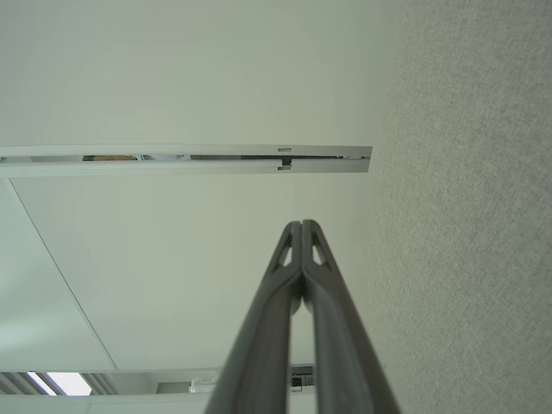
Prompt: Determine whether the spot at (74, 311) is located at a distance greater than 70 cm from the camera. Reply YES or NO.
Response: YES

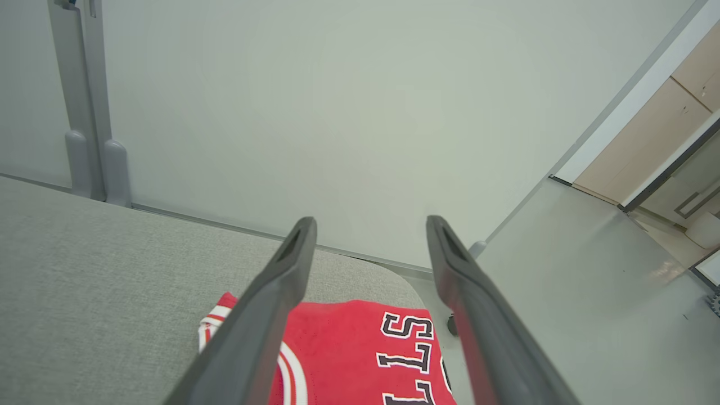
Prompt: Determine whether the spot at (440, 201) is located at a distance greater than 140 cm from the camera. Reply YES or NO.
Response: NO

